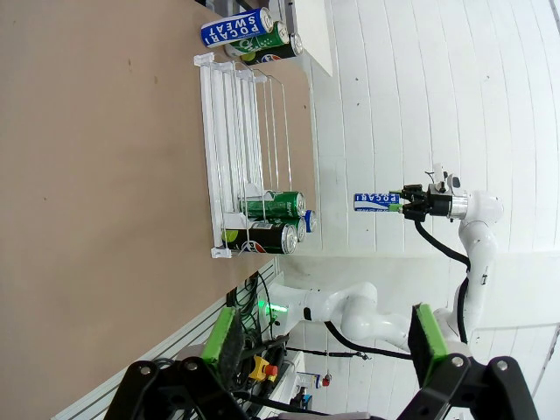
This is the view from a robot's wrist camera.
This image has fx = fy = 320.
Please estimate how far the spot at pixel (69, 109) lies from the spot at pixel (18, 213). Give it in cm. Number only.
13.6

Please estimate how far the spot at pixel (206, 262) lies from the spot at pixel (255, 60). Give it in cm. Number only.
46.6

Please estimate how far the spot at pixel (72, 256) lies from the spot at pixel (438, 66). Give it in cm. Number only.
209.9

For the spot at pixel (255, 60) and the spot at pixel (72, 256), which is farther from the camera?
spot at pixel (255, 60)

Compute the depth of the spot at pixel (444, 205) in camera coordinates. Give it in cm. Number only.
78.4

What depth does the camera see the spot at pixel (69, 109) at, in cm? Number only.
30.4

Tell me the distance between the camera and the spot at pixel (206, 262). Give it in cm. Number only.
57.3

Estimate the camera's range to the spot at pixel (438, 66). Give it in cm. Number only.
168.1

